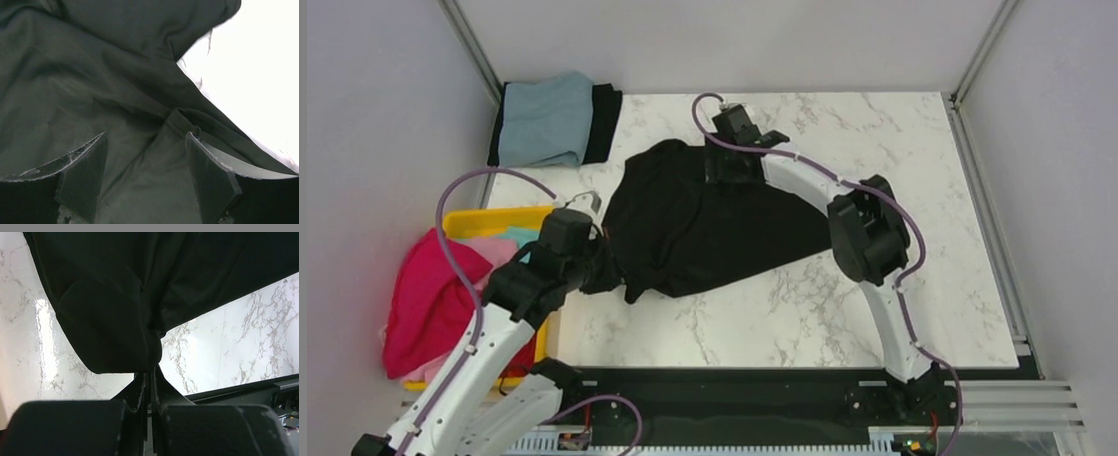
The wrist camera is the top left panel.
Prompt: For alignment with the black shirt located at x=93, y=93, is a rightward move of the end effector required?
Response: No.

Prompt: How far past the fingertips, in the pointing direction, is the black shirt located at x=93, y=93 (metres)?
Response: 0.062

